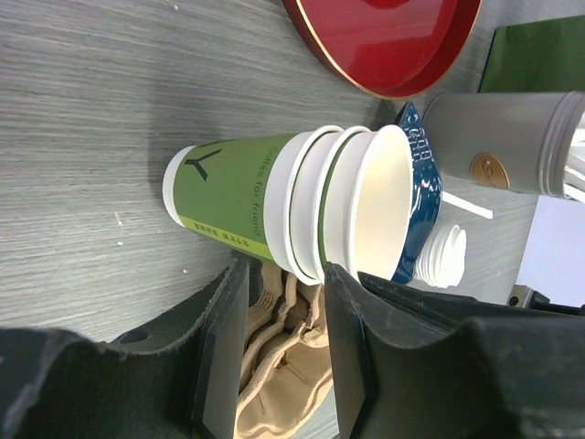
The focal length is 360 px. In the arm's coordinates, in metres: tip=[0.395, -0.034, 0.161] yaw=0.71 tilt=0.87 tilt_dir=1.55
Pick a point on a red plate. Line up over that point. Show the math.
Red plate: pixel (393, 48)
Going straight down, the gripper lands at: (184, 215)
Error right in the image ≈ 0.248 m
Error up in the image ≈ 0.131 m
Image right, in the arm's axes = (cos(yaw), sin(yaw)) = (cos(0.71), sin(0.71)) = (0.758, 0.652)
Image up, in the arm's axes = (-sin(yaw), cos(yaw)) = (-0.652, 0.758)
Move = error right × image right + error up × image up = 0.248 × (0.758, 0.652) + 0.131 × (-0.652, 0.758) = (0.103, 0.261) m
New position = tip + move = (0.395, -0.034) + (0.103, 0.261) = (0.498, 0.227) m
Length of the move = √(0.103² + 0.261²) = 0.281 m
Already lined up (within 0.02 m)? 0.281 ≥ 0.02, so no
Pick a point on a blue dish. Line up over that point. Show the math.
Blue dish: pixel (427, 183)
Going straight down, the gripper lands at: (184, 215)
Error right in the image ≈ 0.304 m
Error up in the image ≈ -0.013 m (measured parallel to the ground, though from here the point appears above the landing spot)
Image right, in the arm's axes = (cos(yaw), sin(yaw)) = (cos(0.71), sin(0.71)) = (0.758, 0.652)
Image up, in the arm's axes = (-sin(yaw), cos(yaw)) = (-0.652, 0.758)
Move = error right × image right + error up × image up = 0.304 × (0.758, 0.652) + (-0.013) × (-0.652, 0.758) = (0.239, 0.188) m
New position = tip + move = (0.395, -0.034) + (0.239, 0.188) = (0.634, 0.154) m
Length of the move = √(0.239² + 0.188²) = 0.304 m
Already lined up (within 0.02 m)? 0.304 ≥ 0.02, so no
